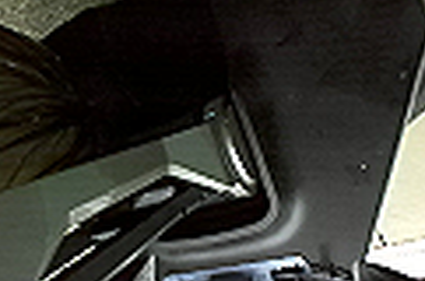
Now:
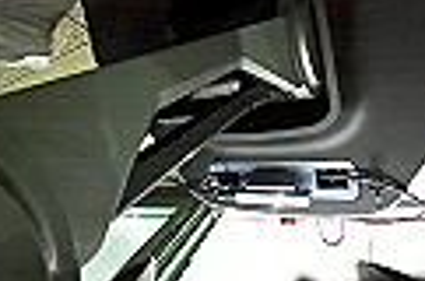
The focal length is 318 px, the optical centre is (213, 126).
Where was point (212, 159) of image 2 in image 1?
[166, 271]
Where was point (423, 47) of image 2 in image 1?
[337, 139]
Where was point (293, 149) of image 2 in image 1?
[243, 250]
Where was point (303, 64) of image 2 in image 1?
[234, 164]
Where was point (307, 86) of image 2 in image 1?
[242, 184]
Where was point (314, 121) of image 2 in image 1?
[255, 219]
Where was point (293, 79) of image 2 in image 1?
[226, 179]
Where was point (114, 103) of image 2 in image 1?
[8, 227]
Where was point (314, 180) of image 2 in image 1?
out of view
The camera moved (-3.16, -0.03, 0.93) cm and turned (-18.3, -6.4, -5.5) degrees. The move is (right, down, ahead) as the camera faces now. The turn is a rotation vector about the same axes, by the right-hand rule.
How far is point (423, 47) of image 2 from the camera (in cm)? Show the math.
Match in image 1: (337, 139)
Lens distortion: small
With the camera's turn undone = (337, 139) rotated by (18.3, 6.4, 5.5) degrees = (388, 48)
Disparity in x = 388 - 423 = -35 px
Pixels from centre = 388 - 213 = 175 px
Depth = (focal length * move right - pixels from centre * move ahead) / disparity = (318 * (-3.16) - 175 * 0.93) / (-35) = (-1004.88 - 162.75) / (-35) = -1167.63 / (-35) = 33.4 cm
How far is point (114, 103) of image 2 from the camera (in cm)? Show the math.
Match in image 1: (8, 227)
Lens distortion: small
With the camera's turn undone = (8, 227) rotated by (18.3, 6.4, 5.5) degrees = (58, 103)
Disparity in x = 58 - 114 = -56 px
Pixels from centre = 58 - 213 = -155 px
Depth = (focal length * move right - pixels from centre * move ahead) / disparity = (318 * (-3.16) - (-155) * 0.93) / (-56) = (-1004.88 - (-144.15)) / (-56) = -860.73 / (-56) = 15.4 cm
